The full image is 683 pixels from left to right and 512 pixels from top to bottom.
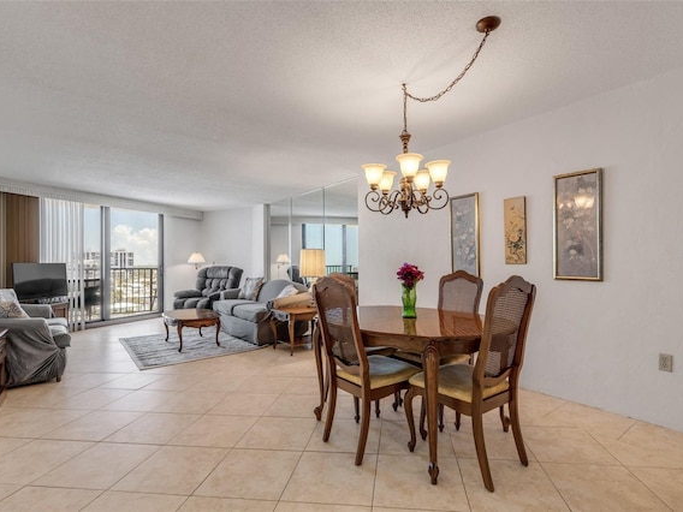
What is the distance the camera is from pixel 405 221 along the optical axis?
174 inches

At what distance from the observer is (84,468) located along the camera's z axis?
2034 millimetres

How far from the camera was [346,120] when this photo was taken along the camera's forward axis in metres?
3.21

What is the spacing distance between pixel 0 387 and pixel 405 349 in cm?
349

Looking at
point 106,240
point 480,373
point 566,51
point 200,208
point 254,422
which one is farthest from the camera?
point 200,208

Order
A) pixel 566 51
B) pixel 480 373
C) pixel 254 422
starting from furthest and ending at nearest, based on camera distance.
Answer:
1. pixel 254 422
2. pixel 566 51
3. pixel 480 373

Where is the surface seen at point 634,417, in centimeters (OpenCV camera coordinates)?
(209, 116, 262)

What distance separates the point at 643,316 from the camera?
102 inches

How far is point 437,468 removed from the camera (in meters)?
1.87

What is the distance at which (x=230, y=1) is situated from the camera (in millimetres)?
1725

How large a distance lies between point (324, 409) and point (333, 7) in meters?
2.64

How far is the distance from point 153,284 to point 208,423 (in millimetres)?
5972

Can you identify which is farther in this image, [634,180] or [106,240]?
[106,240]

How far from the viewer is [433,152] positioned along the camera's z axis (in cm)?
410

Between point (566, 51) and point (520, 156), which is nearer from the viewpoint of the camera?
point (566, 51)

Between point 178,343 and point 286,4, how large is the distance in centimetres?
471

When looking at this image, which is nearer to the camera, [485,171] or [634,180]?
[634,180]

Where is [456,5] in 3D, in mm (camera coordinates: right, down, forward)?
(552, -1206, 1761)

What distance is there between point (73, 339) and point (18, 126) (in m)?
3.44

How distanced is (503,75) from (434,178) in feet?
2.72

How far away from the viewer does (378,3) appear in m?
1.74

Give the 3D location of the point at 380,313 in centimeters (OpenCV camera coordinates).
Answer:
(30, 44, 282)

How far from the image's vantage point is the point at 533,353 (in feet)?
10.6
